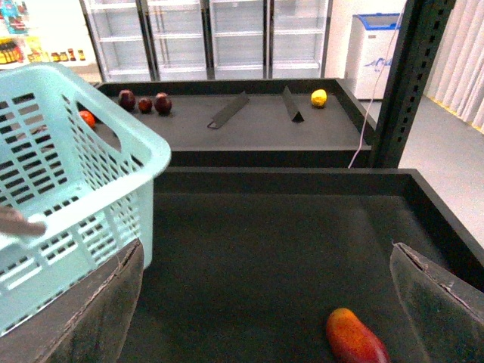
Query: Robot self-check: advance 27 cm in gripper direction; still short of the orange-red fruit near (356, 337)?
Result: no
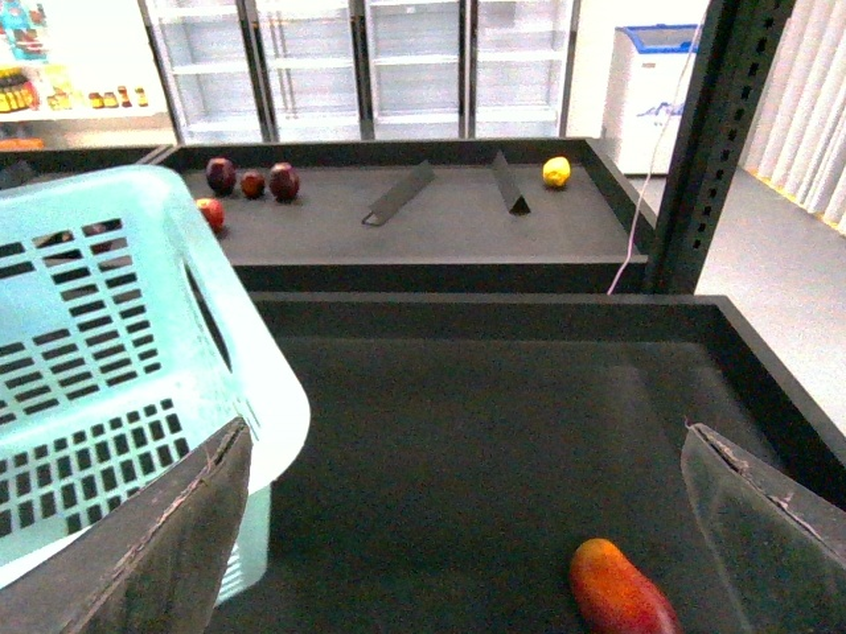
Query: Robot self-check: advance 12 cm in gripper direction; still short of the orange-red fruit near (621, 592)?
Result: yes
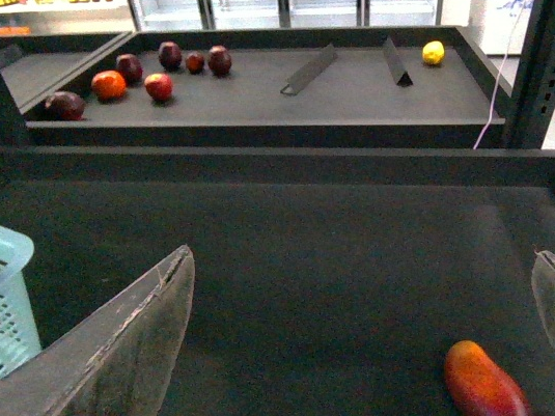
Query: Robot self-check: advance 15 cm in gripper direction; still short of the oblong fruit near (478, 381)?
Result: yes
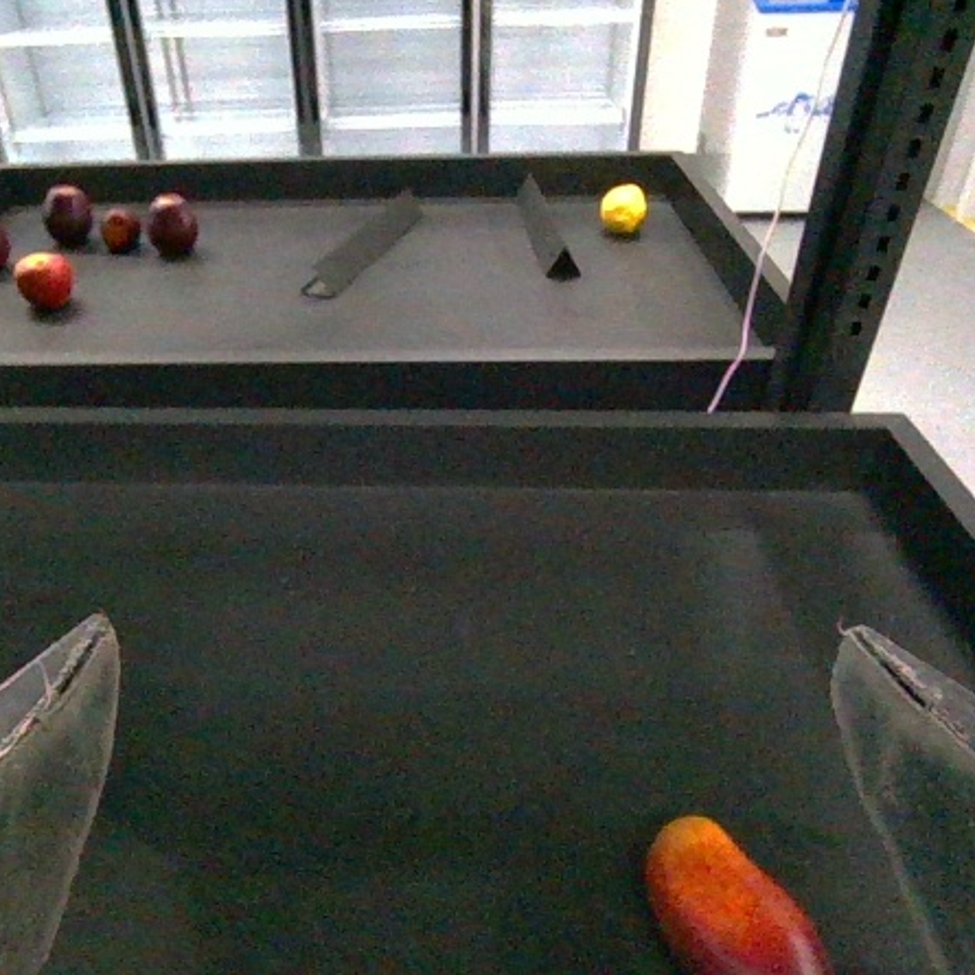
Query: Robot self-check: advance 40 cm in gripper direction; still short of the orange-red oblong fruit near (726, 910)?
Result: no
